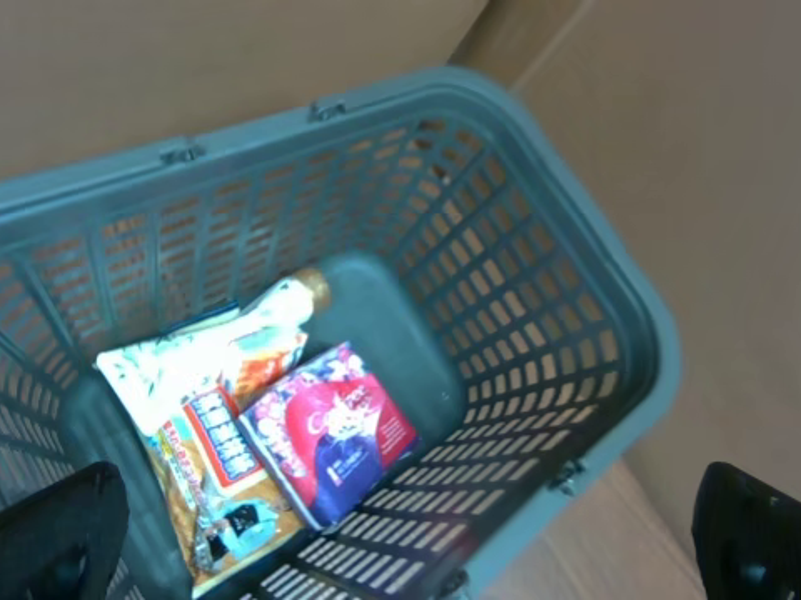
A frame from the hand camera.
> If the gripper were to line up with the capped pouch seen at (226,340), would it shift left or right?
left
> What is the forward (approach-axis) distance from the jaw tips to the red wrapped bar seen at (207,459)?
roughly 27.4 cm
> Quick one: lateral offset from the jaws to the red wrapped bar seen at (207,459)?
left 16.1 cm
> The basket seen at (583,317): left or right of the hand?
right
> how far forward along the gripper's axis is the basket seen at (583,317) relative to the finger tips
roughly 32.2 cm
> Let me know the depth of the capped pouch seen at (226,340).
roughly 47.1 cm
